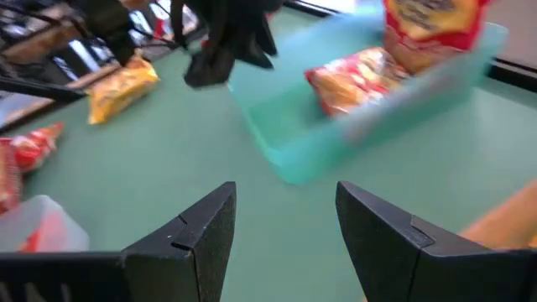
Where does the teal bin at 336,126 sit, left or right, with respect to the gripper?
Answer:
right
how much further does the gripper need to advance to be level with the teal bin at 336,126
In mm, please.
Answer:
156
